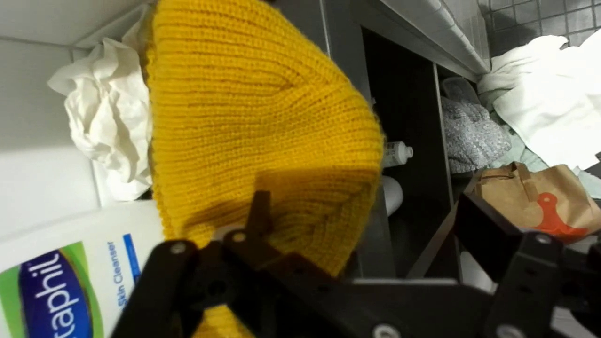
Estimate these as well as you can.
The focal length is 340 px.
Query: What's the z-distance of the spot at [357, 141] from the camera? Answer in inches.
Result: 6.5 in
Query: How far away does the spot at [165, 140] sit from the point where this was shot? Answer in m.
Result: 0.181 m
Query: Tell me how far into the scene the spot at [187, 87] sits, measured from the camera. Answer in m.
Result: 0.165 m
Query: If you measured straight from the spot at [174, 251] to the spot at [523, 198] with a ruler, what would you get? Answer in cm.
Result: 80.0 cm
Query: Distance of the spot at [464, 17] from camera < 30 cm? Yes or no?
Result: no
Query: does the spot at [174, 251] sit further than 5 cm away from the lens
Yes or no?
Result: yes
